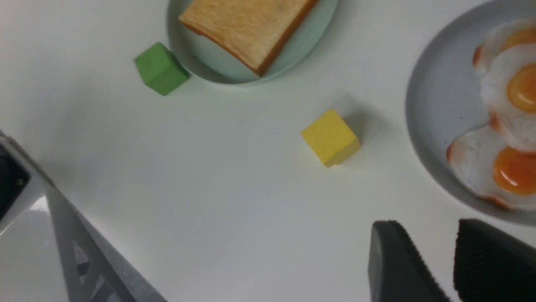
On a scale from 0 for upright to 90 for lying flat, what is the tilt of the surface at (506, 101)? 61°
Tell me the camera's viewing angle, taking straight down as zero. 24°
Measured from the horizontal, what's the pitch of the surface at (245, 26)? 0°
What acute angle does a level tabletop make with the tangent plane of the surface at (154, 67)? 3°
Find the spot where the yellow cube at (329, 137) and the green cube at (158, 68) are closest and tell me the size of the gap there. 153 millimeters
